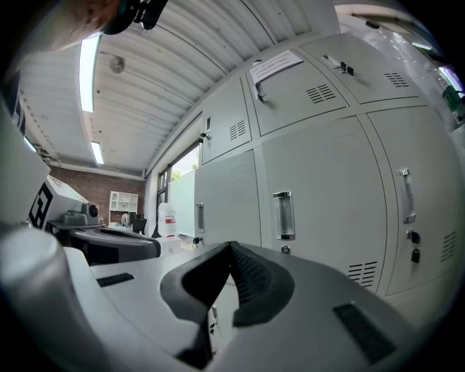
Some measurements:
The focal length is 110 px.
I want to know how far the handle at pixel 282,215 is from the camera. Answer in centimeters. about 23.8 cm
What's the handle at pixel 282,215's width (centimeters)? about 4.7 cm
